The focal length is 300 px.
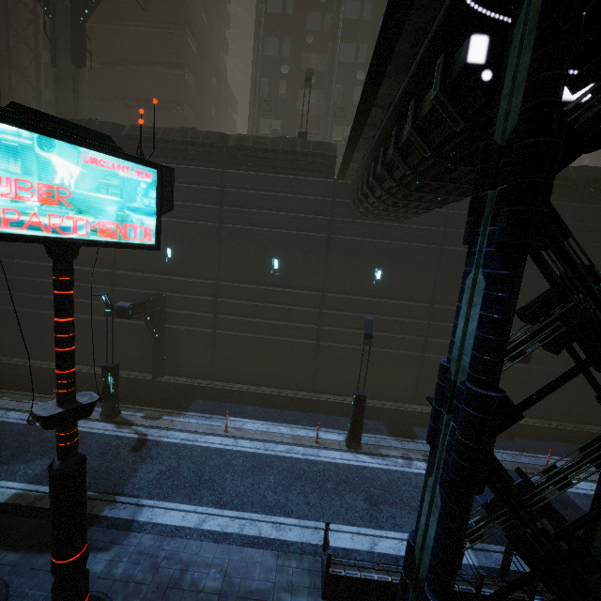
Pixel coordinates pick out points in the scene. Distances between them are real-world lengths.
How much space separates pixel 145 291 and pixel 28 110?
1420cm

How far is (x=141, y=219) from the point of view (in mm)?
5238

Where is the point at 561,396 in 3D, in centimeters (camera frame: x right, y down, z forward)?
(1486, 549, 1714)

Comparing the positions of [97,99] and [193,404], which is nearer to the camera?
[193,404]

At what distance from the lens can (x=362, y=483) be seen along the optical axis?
1098 centimetres

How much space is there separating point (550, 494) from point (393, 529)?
6.98m

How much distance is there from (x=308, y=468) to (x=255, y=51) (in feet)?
102

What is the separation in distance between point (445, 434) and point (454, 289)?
14.1 metres

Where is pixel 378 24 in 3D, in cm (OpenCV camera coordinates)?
(638, -2241, 2444)

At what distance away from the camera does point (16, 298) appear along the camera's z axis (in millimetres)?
17531

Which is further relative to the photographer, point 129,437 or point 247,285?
point 247,285

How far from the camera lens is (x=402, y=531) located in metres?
9.20

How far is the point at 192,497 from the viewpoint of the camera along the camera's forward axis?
31.6 ft

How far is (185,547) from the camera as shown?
802 centimetres

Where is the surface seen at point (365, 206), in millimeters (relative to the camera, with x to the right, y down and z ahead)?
(2903, -4198, 13367)

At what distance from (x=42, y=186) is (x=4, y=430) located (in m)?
13.1

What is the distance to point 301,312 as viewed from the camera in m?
16.9

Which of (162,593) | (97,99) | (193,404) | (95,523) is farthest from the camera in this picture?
(97,99)

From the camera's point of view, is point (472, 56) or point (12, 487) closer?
point (472, 56)

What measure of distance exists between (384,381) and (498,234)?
15.4 meters

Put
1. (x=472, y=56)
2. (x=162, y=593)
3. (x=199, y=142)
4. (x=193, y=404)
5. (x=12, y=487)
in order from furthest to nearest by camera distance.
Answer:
1. (x=199, y=142)
2. (x=193, y=404)
3. (x=12, y=487)
4. (x=162, y=593)
5. (x=472, y=56)

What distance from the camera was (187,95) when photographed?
26.4 meters

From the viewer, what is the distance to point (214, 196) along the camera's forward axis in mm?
16109
